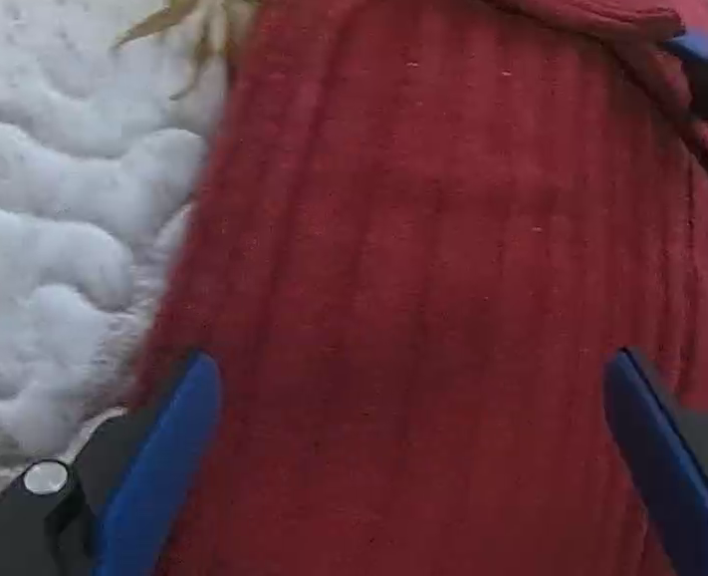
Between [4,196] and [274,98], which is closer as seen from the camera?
[4,196]

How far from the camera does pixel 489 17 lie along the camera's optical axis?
200 millimetres

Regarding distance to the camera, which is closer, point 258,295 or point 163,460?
point 163,460

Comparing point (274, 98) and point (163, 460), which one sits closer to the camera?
point (163, 460)

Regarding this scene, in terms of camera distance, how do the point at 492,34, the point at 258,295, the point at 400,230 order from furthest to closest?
the point at 492,34 → the point at 400,230 → the point at 258,295

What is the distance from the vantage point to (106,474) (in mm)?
82

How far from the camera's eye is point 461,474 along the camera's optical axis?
170 millimetres

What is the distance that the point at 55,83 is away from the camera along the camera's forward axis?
11.6 cm

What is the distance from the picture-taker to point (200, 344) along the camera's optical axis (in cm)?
12.7

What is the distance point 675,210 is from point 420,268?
0.171 meters

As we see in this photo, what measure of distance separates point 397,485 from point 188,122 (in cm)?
10.6

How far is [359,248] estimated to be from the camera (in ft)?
0.516

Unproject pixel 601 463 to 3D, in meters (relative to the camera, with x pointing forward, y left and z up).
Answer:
(0.212, -0.092, -0.070)

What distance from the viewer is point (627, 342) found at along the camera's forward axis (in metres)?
0.227

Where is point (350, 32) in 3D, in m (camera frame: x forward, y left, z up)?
(0.161, 0.002, 0.071)

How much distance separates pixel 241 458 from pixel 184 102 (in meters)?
0.081

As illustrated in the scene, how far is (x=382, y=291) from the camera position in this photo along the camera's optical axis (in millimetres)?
160

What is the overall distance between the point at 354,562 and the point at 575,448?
9.6 cm

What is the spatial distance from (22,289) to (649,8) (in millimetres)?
263

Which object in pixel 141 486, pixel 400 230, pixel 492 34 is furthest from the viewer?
pixel 492 34

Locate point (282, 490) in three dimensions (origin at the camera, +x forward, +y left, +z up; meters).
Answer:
(0.138, 0.017, -0.048)

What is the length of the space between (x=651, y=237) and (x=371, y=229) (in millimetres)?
156

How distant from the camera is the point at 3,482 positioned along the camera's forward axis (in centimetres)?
10.2
